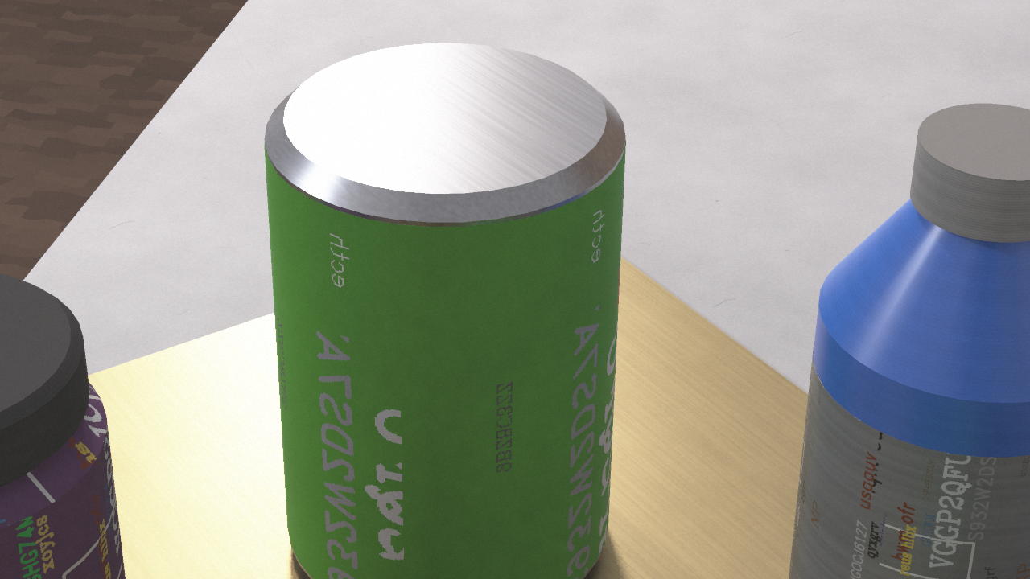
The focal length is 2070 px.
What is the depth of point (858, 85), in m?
0.685
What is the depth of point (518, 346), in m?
0.414
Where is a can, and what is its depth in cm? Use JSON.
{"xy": [446, 314], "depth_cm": 40.5}
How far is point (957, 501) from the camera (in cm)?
39.2
